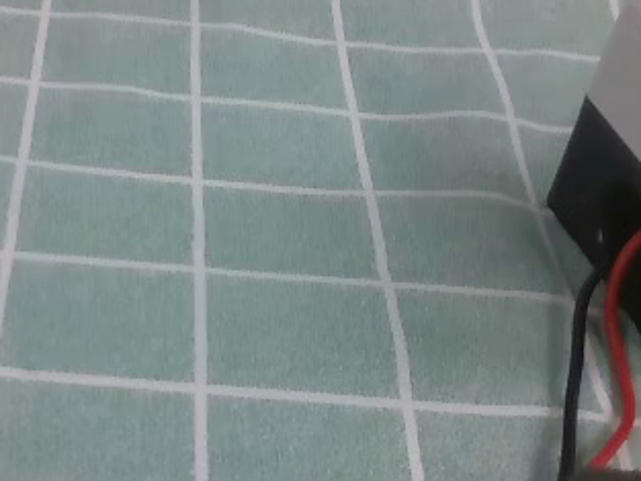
Estimate how far from the lens the spot at pixel (543, 361) is. Answer in centimetres.
30.8 centimetres.

For the spot at pixel (371, 432) and the spot at pixel (551, 154), which is farther from the camera?
The spot at pixel (551, 154).

How much farther away does the spot at pixel (226, 269) sit than the spot at pixel (17, 424) (centimetres)?
5.2 centimetres.

Report the point-to-point distance between the spot at pixel (363, 101) and the spot at pixel (70, 263). Answer in centimetres.
11.8 centimetres.

Between the spot at pixel (363, 101) and the spot at pixel (70, 263), which is nearer the lens?
The spot at pixel (70, 263).

